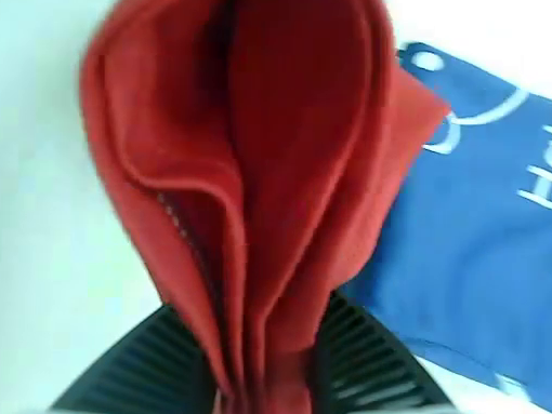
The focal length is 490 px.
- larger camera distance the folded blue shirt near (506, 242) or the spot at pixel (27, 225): the spot at pixel (27, 225)
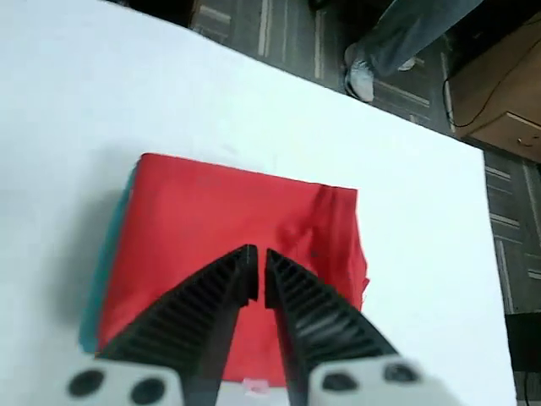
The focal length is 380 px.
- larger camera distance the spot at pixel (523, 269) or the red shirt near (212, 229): the spot at pixel (523, 269)
